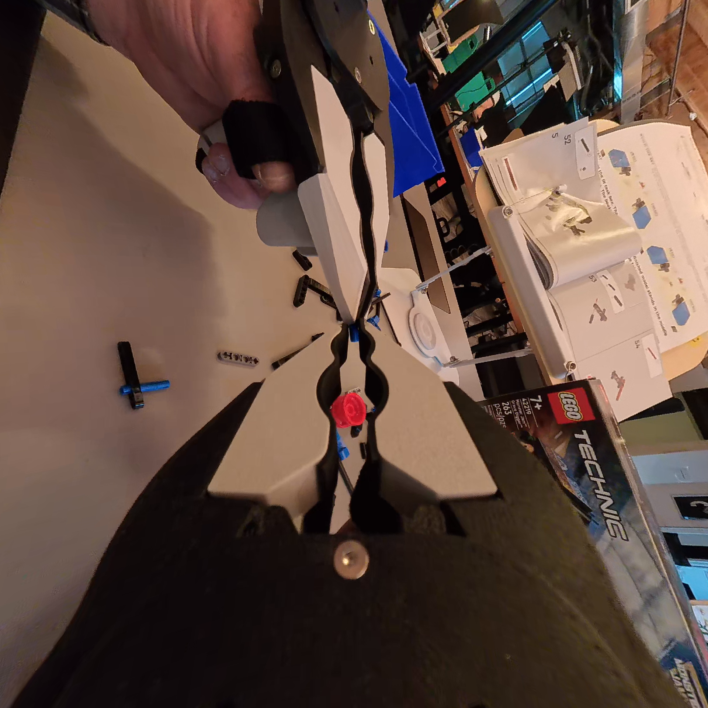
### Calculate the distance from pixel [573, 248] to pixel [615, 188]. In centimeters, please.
My estimate is 12.8 cm.

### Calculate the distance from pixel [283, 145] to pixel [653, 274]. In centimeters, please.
My estimate is 47.4 cm.

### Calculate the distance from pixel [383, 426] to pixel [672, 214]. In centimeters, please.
My estimate is 55.5 cm.

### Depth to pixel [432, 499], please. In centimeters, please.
Somewhere near 6.3 cm.

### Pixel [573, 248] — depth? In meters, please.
About 0.333 m from the camera.

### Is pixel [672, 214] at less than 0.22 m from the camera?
no

